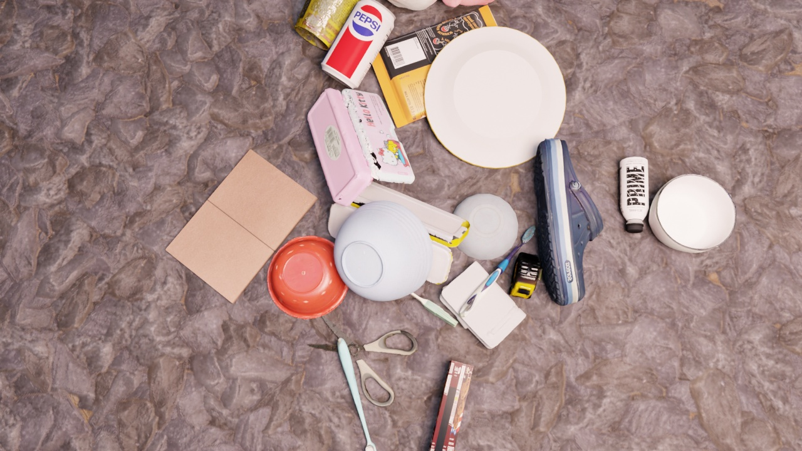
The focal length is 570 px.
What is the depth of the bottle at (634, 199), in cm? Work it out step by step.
Edge pixels: (633, 156), (635, 233)
Actual size ~ 11.8 cm
Size in pixels = sqrt((635 - 633)**2 + (233 - 156)**2) = 77 px
Depth = focal length * actual size / size in pixels = 570 * 11.8 / 77 = 87.4 cm
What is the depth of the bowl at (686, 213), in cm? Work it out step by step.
Edge pixels: (648, 213), (735, 213)
Actual size ~ 12.9 cm
Size in pixels = 735 - 648 = 87 px
Depth = focal length * actual size / size in pixels = 570 * 12.9 / 87 = 84.5 cm
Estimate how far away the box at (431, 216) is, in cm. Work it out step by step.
Edge pixels: (332, 204), (452, 259)
Actual size ~ 20.2 cm
Size in pixels = sqrt((452 - 332)**2 + (259 - 204)**2) = 132 px
Depth = focal length * actual size / size in pixels = 570 * 20.2 / 132 = 87.2 cm
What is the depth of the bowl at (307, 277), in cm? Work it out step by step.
Edge pixels: (307, 235), (307, 319)
Actual size ~ 12.7 cm
Size in pixels = 319 - 235 = 84 px
Depth = focal length * actual size / size in pixels = 570 * 12.7 / 84 = 86.2 cm
